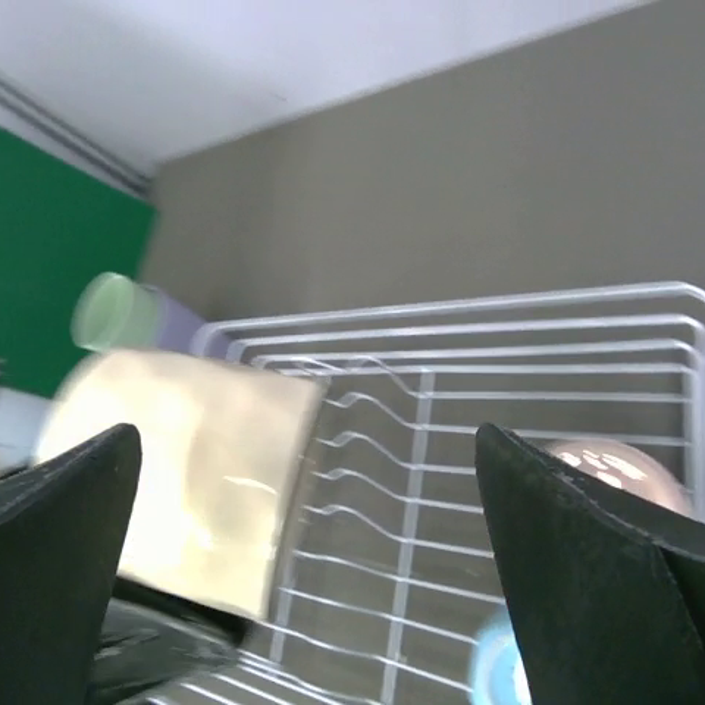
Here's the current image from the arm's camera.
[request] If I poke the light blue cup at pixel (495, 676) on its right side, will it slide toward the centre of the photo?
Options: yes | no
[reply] yes
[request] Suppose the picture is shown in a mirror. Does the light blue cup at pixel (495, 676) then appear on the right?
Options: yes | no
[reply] no
